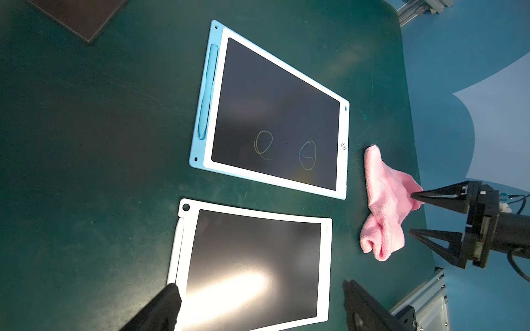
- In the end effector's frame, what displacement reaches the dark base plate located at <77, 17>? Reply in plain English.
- 17.8cm to the left, 13.0cm up and 15.8cm forward, relative to the hand.
